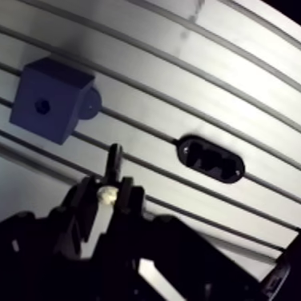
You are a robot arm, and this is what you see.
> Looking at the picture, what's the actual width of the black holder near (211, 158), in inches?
roughly 1.8 inches
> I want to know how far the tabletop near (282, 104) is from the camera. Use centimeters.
The camera is 39.8 centimeters from the tabletop near (282, 104).
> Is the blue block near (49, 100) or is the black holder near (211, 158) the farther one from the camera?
The farther one is the black holder.
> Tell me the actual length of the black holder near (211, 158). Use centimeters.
Looks like 10.7 centimeters.
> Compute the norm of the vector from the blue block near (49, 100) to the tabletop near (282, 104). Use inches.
Somewhere around 11.9 inches.
